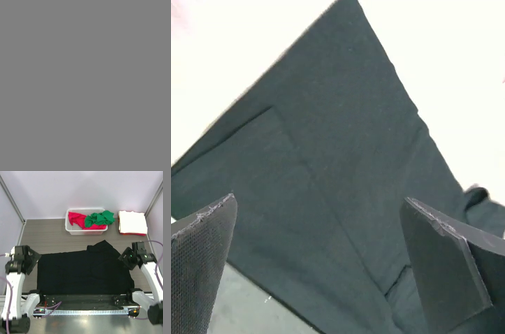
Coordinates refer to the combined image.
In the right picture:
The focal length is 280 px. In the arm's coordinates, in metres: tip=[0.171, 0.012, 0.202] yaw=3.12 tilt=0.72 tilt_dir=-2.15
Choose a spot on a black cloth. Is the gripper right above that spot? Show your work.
Black cloth: pixel (333, 161)
Spot straight below the gripper: (250, 143)
Offset right in the image ≈ 0.108 m
Offset up in the image ≈ -0.034 m
Image right, in the arm's axes = (cos(yaw), sin(yaw)) = (cos(3.12), sin(3.12)) = (-1.000, 0.022)
Image up, in the arm's axes = (-sin(yaw), cos(yaw)) = (-0.022, -1.000)
Move = offset right × image right + offset up × image up = 0.108 × (-1.000, 0.022) + (-0.034) × (-0.022, -1.000) = (-0.107, 0.036) m
Goal = tip + move = (0.171, 0.012) + (-0.107, 0.036) = (0.064, 0.048) m
Distance to move = √((-0.107)² + 0.036²) = 0.113 m
Lined up (within 0.02 m)? 0.113 ≥ 0.02, so no
